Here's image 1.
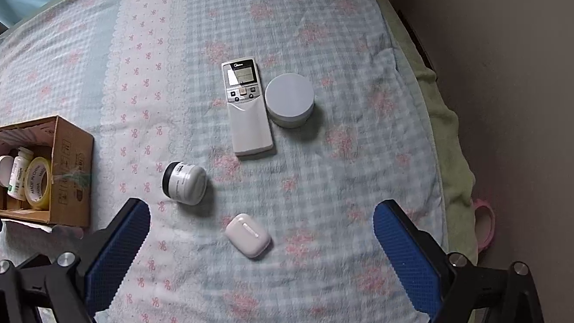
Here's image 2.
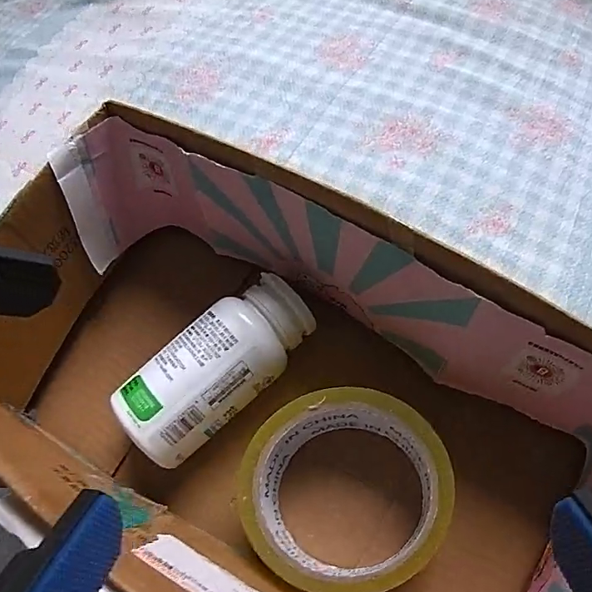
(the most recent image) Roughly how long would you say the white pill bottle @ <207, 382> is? It measures roughly 10.7 centimeters.
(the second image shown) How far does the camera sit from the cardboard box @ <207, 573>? Estimated at 19.2 centimeters.
